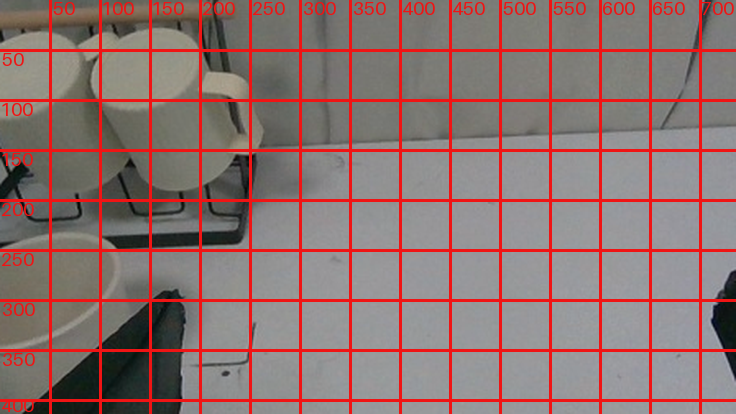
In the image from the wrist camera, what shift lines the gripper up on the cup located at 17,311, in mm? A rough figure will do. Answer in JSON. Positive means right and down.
{"right_mm": -224, "down_mm": 215}
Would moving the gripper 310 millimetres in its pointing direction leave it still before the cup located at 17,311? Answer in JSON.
{"answer": false}
